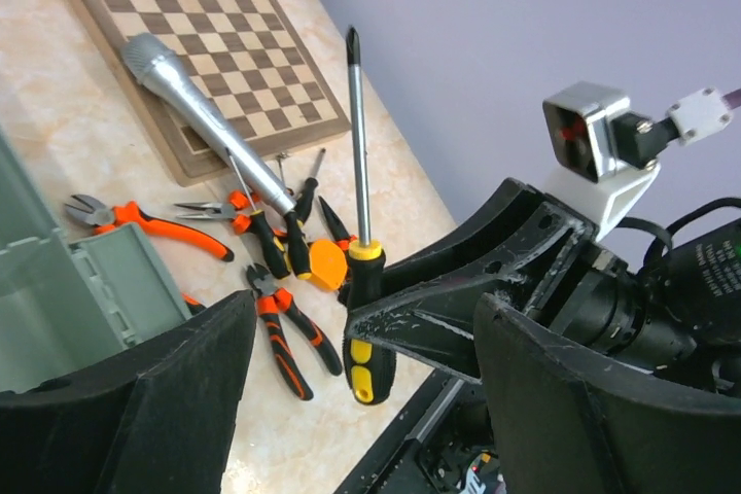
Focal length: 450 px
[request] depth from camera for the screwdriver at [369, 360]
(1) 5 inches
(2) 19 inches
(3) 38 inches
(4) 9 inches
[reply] 4
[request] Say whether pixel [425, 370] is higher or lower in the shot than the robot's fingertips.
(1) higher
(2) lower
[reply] 2
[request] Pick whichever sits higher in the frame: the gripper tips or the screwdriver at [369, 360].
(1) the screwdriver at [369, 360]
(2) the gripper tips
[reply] 2
